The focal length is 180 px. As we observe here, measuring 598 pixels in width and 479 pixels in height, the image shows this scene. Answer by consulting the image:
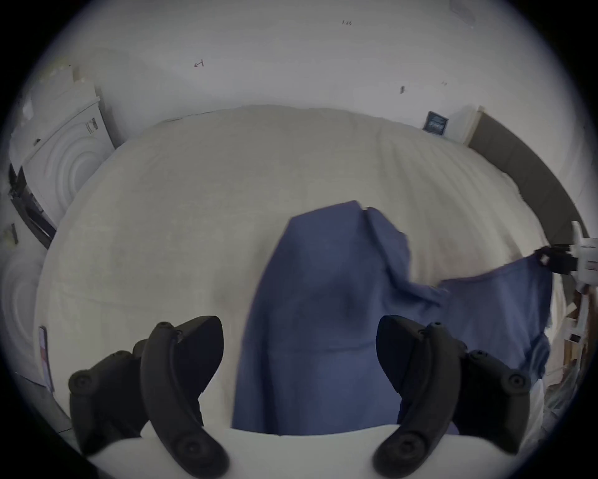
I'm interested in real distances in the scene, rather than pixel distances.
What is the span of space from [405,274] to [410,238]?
7.4 centimetres

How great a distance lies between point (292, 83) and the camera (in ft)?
1.938

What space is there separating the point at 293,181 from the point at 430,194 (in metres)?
0.276

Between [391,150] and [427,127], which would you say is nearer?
[391,150]

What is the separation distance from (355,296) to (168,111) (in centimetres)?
109.9

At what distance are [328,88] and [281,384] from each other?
97.2 cm

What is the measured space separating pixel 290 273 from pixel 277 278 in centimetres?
1.4

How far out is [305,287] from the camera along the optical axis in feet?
0.546

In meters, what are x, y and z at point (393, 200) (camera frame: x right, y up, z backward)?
(0.158, 0.066, -0.264)

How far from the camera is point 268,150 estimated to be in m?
0.335

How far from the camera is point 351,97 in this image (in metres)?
0.648

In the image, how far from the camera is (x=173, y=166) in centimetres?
30.4

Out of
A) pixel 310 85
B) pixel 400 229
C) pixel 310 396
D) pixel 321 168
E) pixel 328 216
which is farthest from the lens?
pixel 310 85

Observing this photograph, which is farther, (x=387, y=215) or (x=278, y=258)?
(x=387, y=215)

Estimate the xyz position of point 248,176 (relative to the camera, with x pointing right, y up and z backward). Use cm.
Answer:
(-8.6, 10.7, -27.8)

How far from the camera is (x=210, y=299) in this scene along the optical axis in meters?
0.163

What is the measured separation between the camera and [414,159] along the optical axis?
1.242 feet

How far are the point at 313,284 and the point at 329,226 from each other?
0.069 meters

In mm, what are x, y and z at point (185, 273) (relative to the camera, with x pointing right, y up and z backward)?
(-133, -39, -177)

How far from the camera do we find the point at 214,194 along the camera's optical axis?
251 mm

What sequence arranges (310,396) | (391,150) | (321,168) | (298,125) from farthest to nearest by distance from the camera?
1. (298,125)
2. (391,150)
3. (321,168)
4. (310,396)

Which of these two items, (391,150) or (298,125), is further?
(298,125)

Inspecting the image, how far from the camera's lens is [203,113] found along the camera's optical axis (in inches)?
22.62
